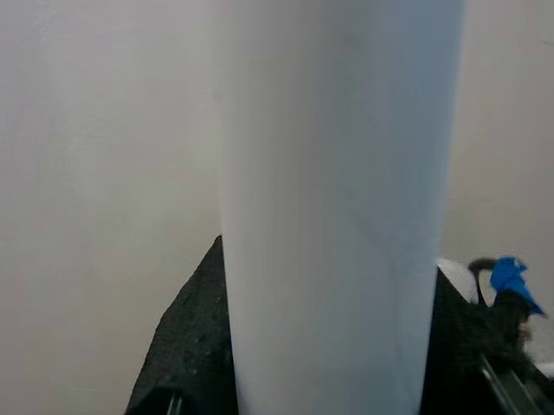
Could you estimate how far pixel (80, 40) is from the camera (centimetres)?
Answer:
26.3 cm.
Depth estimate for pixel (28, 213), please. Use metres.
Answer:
0.296 m.
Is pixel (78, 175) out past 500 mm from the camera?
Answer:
Nope.
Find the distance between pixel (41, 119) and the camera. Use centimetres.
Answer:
27.5 cm.
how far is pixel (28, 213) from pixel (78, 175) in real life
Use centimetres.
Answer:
5.3 cm.
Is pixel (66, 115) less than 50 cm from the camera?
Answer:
Yep.
